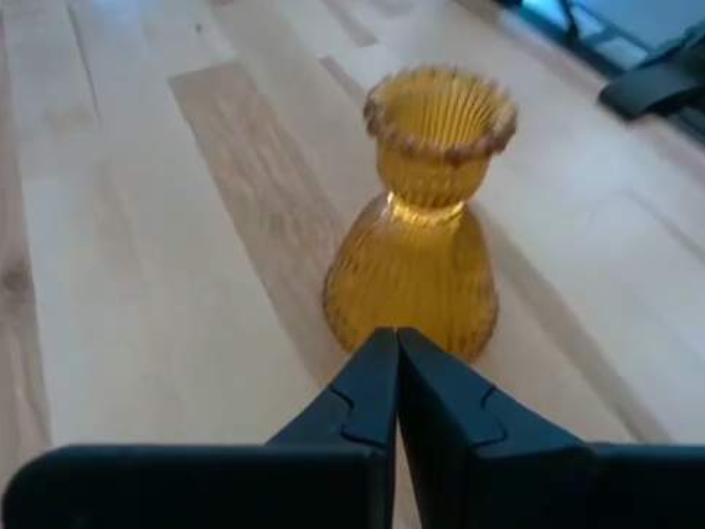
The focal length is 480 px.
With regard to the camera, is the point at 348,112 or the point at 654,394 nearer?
the point at 654,394

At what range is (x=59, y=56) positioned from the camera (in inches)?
12.21

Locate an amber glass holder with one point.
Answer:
[423, 213]

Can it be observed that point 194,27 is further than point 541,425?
Yes

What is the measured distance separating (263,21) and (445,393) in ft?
1.090

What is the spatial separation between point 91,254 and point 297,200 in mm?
97

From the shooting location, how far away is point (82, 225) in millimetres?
225

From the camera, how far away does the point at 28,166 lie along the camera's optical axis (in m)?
0.249

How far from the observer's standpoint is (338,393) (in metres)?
0.073

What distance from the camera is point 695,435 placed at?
6.52 inches

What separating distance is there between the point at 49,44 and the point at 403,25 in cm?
23.9

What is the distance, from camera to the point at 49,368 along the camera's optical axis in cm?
18.2

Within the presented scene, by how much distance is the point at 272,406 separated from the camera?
173 millimetres

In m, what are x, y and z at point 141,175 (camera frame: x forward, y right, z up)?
(0.244, -0.108, 0.046)

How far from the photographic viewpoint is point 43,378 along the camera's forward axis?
0.589ft

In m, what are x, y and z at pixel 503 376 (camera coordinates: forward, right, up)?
(0.179, 0.057, -0.043)

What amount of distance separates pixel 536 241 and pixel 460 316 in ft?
0.267
